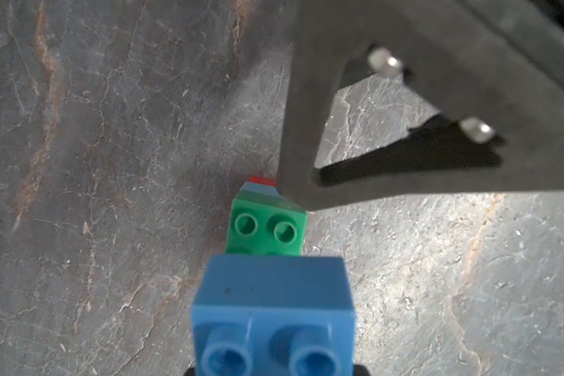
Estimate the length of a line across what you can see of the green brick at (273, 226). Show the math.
Real size ≈ 3.0 cm
Edges: (229, 221), (304, 230)
Size in pixels = √((304 − 229)² + (230 − 221)²) = 76 px
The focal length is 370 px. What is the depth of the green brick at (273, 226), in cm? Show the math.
Distance = focal length × real size / size in pixels = 370 × 3.0 / 76 = 14.6 cm
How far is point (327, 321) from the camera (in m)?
0.071
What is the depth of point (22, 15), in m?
0.199
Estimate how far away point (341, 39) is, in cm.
6.7
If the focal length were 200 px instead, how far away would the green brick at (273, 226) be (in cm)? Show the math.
Distance = focal length × real size / size in pixels = 200 × 3.0 / 76 = 7.9 cm
